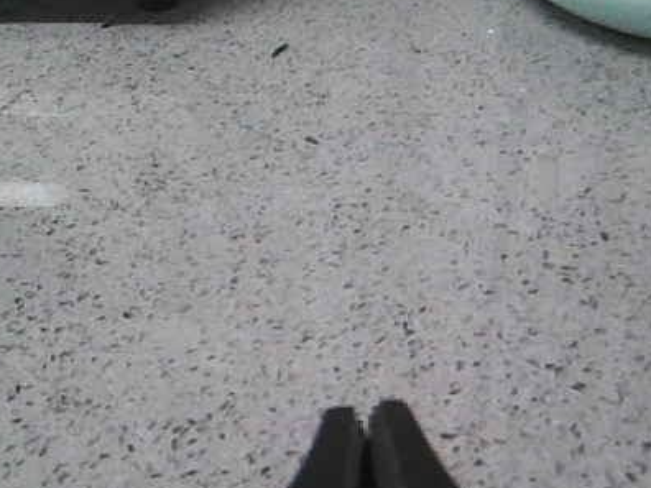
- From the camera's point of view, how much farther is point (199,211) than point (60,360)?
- about 4.3 cm
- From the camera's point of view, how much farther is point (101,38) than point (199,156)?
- about 8.7 cm
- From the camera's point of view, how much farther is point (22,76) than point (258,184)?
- about 8.3 cm
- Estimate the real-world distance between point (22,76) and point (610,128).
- about 23.1 cm
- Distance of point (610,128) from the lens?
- about 25.3 cm
